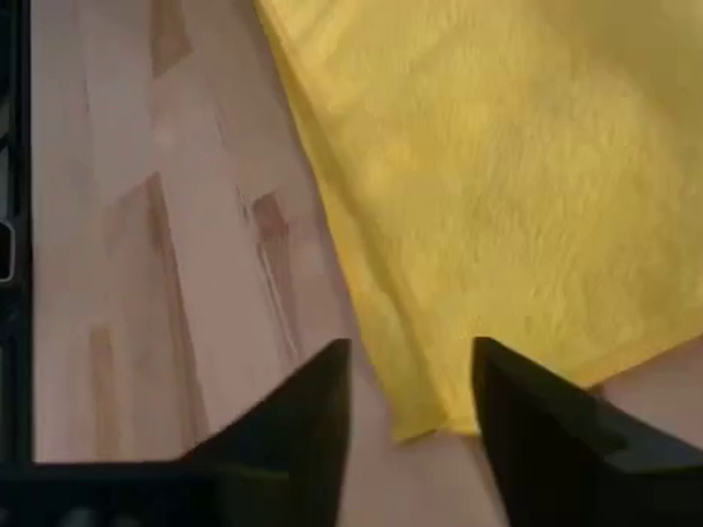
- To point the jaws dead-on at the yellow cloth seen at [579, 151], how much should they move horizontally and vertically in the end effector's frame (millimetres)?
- 60 mm right / 37 mm up
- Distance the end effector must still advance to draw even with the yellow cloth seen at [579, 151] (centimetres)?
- About 7.2 cm
